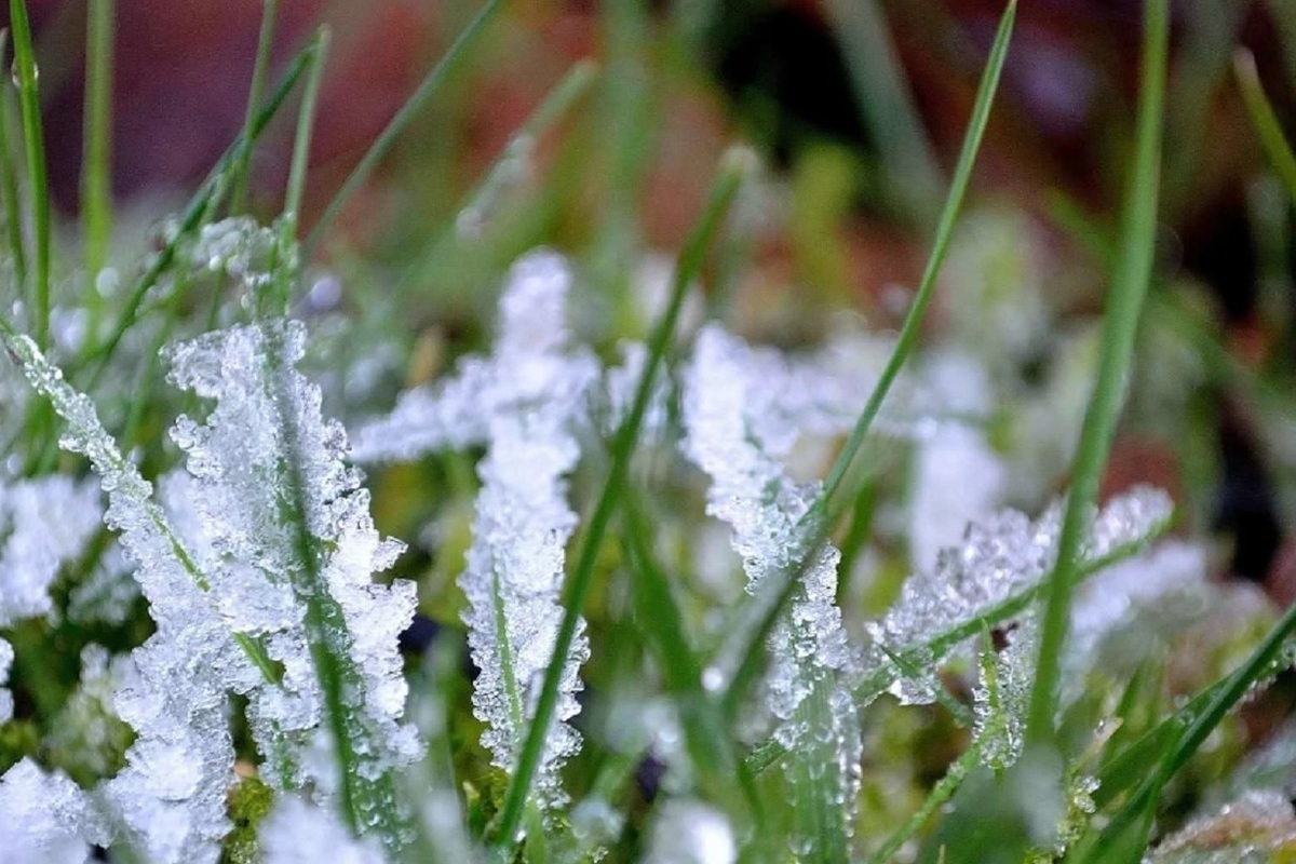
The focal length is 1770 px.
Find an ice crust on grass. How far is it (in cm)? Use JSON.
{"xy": [512, 502], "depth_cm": 10.6}
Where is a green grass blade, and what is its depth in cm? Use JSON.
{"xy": [615, 486], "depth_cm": 8.7}
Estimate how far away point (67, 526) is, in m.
0.109
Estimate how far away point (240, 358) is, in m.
0.097
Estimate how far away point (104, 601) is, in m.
0.109
